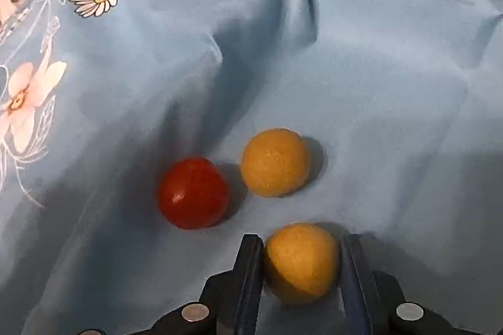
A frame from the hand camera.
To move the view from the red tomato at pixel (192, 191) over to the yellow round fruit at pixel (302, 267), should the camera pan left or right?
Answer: right
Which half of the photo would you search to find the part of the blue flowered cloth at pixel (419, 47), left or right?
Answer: right
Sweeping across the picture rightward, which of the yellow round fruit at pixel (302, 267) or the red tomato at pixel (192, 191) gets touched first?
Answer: the red tomato
